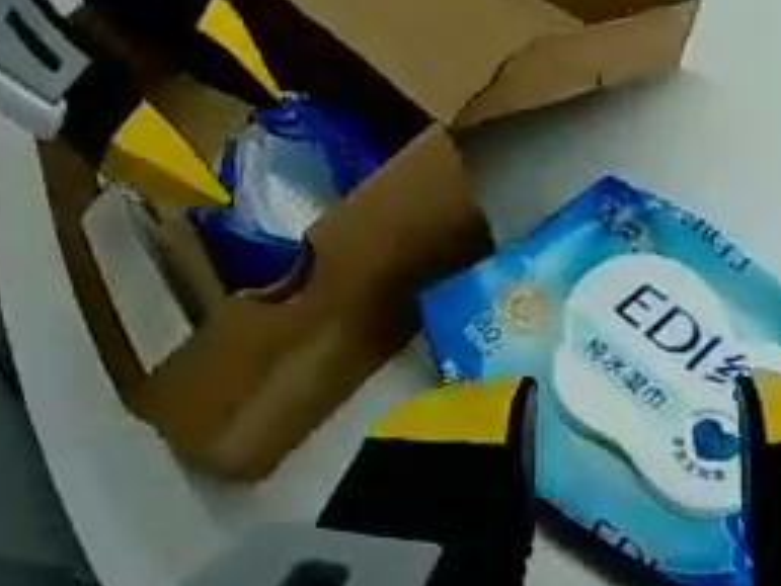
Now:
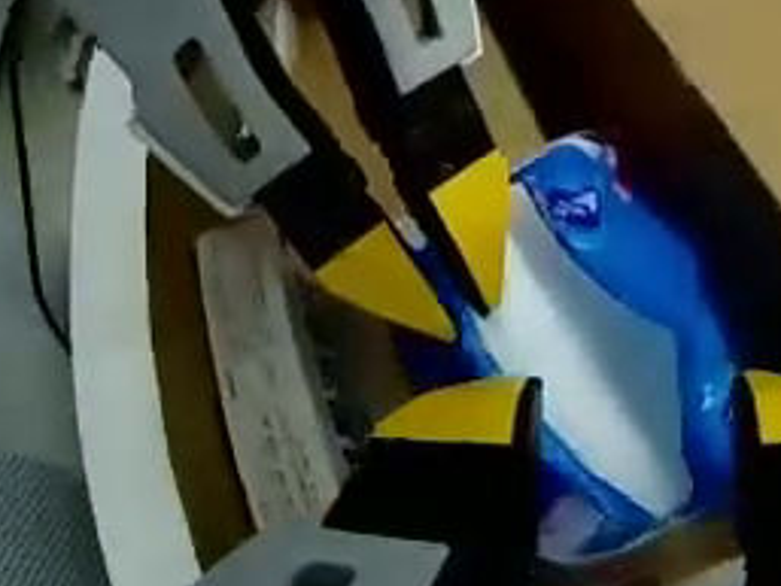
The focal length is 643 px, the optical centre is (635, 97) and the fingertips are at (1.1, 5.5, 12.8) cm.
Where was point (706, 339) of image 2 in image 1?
[358, 156]
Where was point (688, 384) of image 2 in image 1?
[351, 182]
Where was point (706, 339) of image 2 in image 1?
[358, 156]
